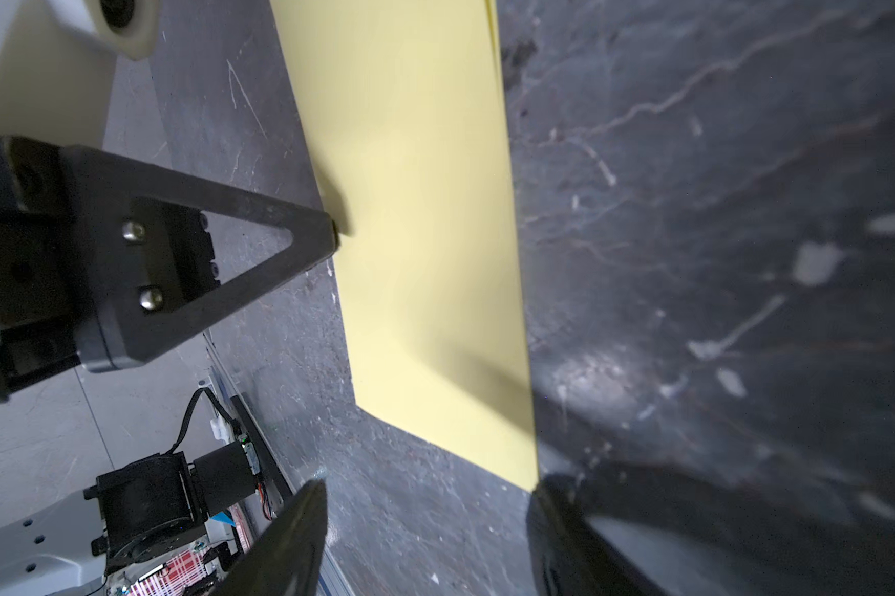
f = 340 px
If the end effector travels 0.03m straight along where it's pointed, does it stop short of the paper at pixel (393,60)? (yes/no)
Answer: Yes
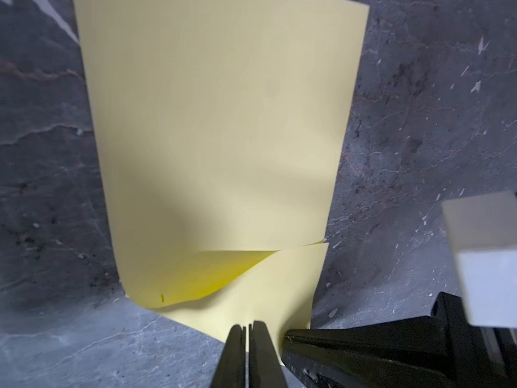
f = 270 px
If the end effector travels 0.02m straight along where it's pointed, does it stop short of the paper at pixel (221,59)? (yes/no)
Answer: Yes
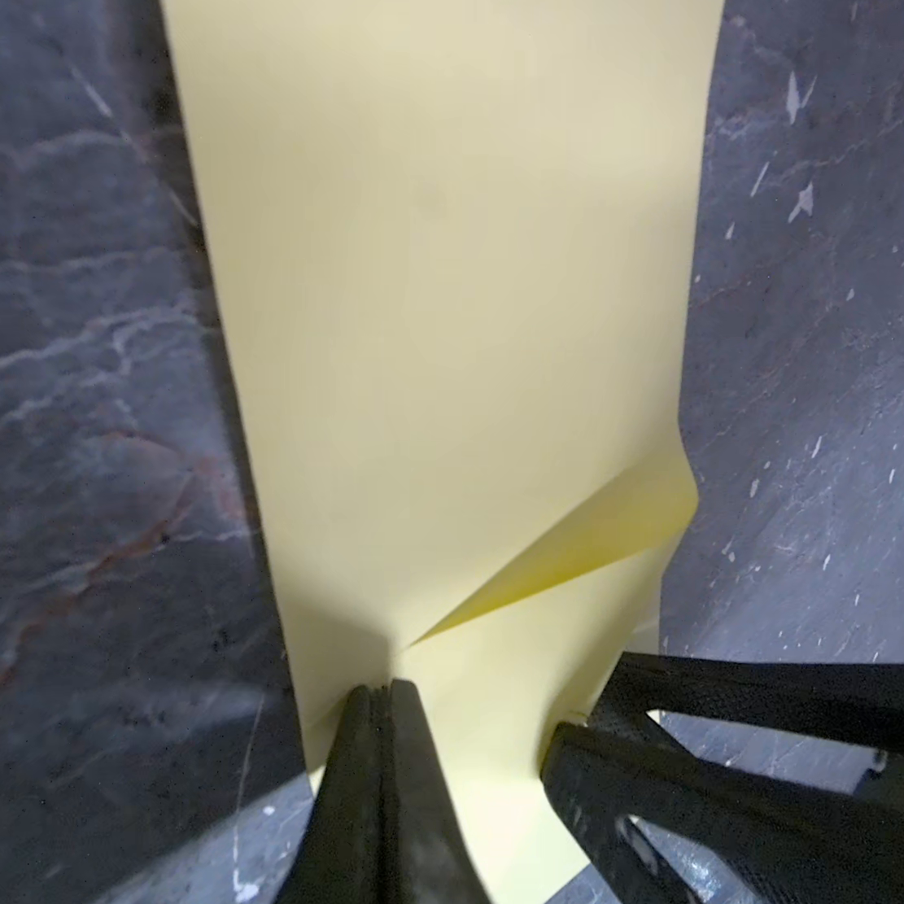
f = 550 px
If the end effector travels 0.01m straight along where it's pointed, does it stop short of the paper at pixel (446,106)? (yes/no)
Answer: Yes
